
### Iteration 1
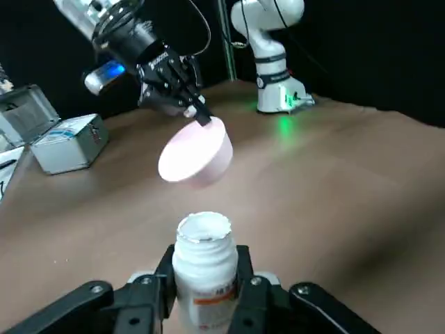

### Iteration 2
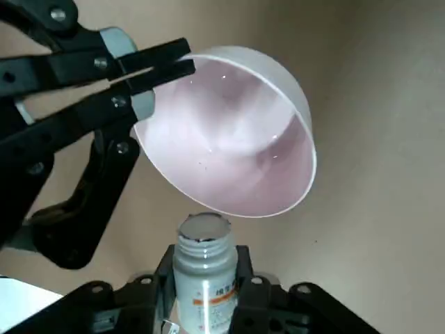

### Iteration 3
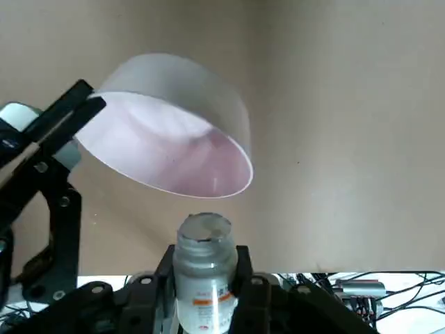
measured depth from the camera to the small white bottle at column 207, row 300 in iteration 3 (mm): 124
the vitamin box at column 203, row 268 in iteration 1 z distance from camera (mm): 123
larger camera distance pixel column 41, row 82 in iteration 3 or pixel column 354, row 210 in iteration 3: pixel column 354, row 210 in iteration 3
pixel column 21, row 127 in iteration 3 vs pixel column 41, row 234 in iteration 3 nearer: pixel column 21, row 127 in iteration 3
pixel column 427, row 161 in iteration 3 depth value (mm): 457
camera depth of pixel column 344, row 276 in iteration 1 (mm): 406
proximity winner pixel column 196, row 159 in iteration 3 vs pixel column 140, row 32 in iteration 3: pixel column 196, row 159 in iteration 3
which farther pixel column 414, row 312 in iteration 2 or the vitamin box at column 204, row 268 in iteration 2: pixel column 414, row 312 in iteration 2
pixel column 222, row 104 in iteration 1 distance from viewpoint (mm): 1246
